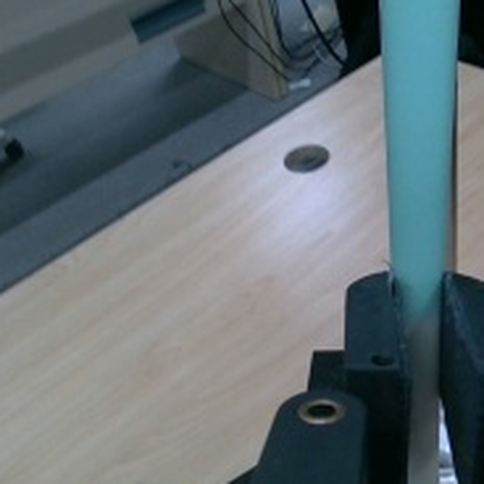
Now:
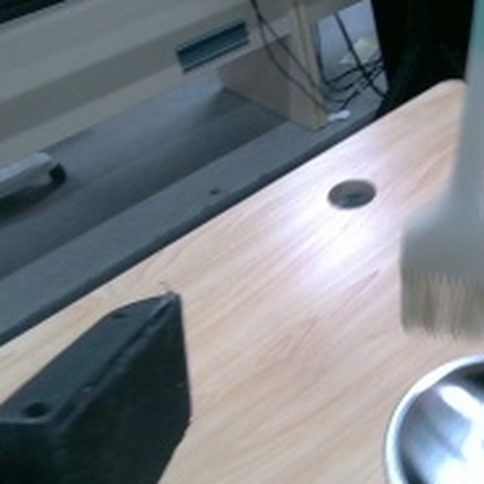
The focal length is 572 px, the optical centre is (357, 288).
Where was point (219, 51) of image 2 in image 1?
[175, 19]
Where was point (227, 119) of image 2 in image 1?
[187, 90]
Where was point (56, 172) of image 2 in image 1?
[12, 147]
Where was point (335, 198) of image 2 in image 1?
[290, 163]
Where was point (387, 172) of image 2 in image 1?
[341, 137]
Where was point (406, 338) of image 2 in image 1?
hidden
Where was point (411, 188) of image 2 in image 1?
[363, 152]
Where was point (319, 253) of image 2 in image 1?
[276, 216]
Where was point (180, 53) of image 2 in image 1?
[135, 23]
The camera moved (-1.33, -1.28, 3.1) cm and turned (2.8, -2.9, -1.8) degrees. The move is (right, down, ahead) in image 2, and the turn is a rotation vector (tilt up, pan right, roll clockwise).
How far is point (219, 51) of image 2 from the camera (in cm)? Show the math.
In image 1: (175, 19)
Lens distortion: small
Without the rotation = (175, 19) rotated by (-2.8, 2.9, 1.8) degrees = (218, 51)
Disparity in x = 218 - 219 = -1 px, too small to triangulate
Depth by eye: about 165.2 cm
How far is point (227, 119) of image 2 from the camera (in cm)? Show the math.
In image 1: (187, 90)
Lens distortion: small
Without the rotation = (187, 90) rotated by (-2.8, 2.9, 1.8) degrees = (226, 119)
Disparity in x = 226 - 227 = -1 px, too small to triangulate
Depth by eye: about 217.7 cm
